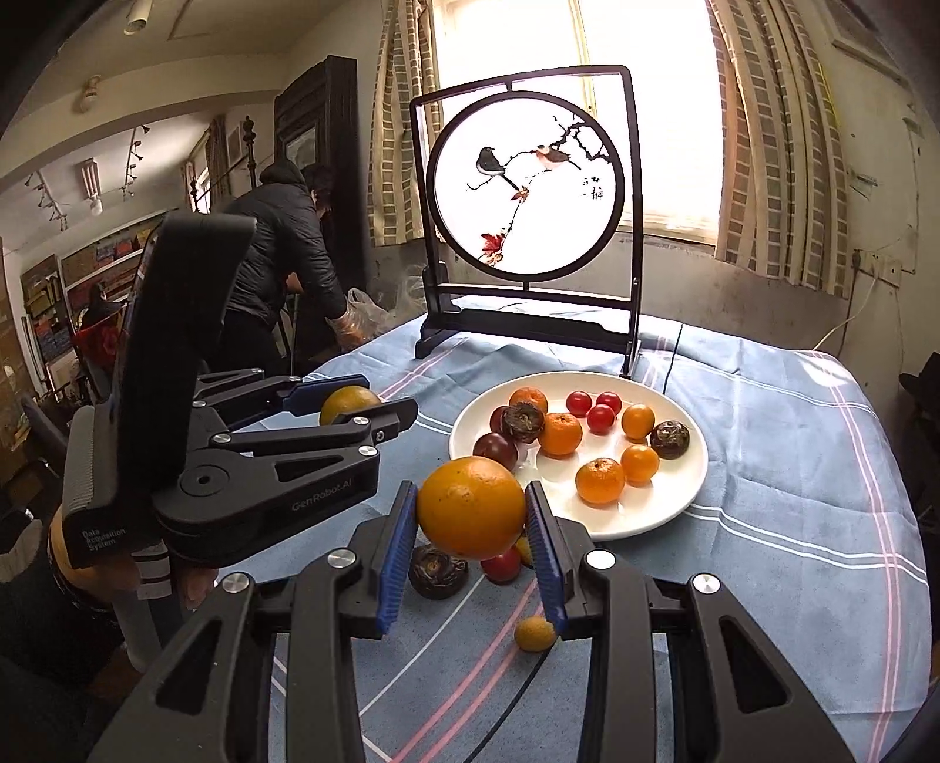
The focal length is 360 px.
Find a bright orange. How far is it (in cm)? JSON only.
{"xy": [472, 508], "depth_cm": 10.4}
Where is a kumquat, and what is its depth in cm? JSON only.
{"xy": [535, 634], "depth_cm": 19.1}
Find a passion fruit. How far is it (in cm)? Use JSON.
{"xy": [438, 573], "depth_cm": 23.9}
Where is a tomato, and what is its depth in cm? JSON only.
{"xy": [501, 567], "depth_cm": 24.1}
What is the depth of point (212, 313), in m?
0.077
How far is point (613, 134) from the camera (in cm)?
35.6
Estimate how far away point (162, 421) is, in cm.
7.3
